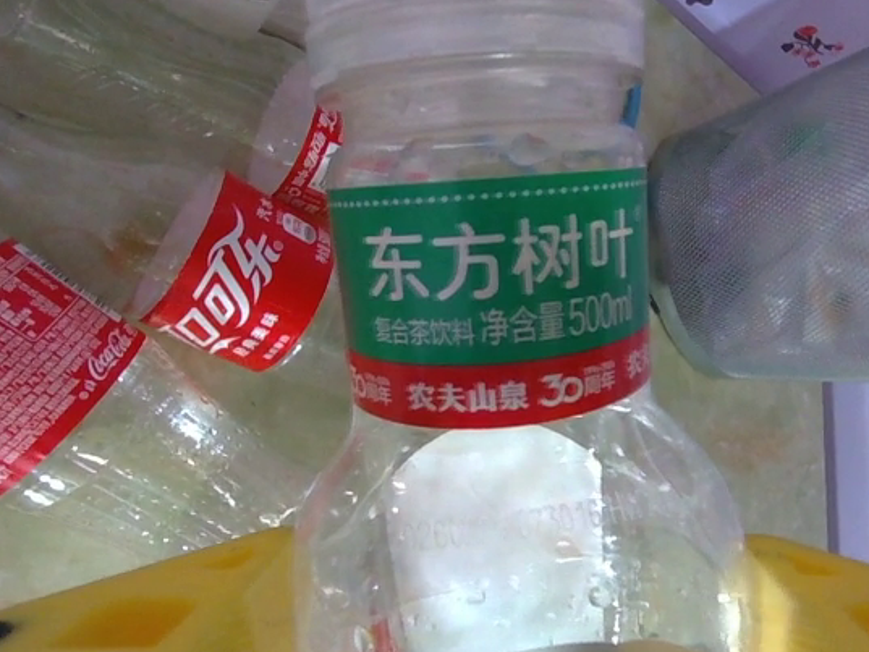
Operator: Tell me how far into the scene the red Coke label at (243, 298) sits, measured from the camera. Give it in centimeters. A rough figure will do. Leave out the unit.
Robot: 21
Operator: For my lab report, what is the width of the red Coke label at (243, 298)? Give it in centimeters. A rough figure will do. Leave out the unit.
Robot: 4
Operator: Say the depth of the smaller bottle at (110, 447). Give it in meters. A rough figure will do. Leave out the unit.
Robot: 0.19
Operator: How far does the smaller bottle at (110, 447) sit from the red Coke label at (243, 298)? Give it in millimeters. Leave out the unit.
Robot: 60
